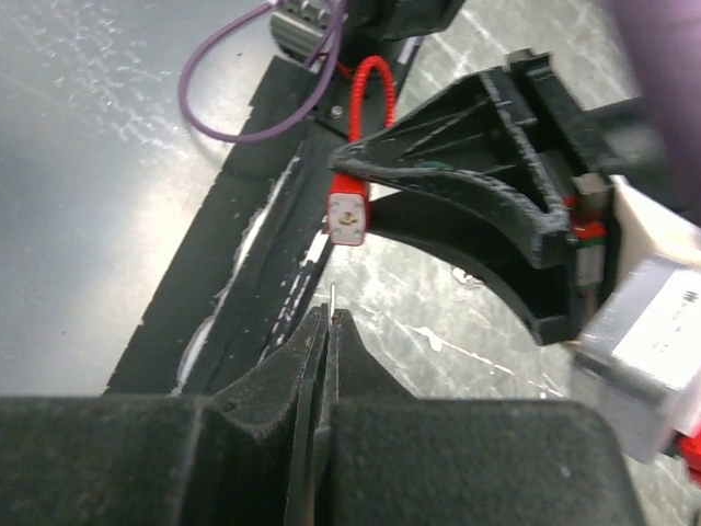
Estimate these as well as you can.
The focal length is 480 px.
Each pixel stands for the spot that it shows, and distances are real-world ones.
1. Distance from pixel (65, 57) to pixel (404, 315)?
Roughly 39.6 cm.
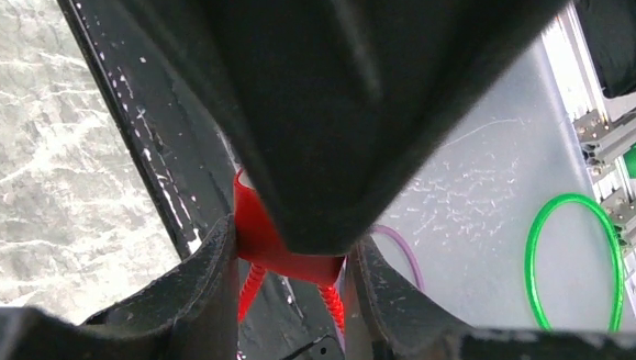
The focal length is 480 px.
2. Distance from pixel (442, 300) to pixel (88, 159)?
Roughly 36.5 cm.
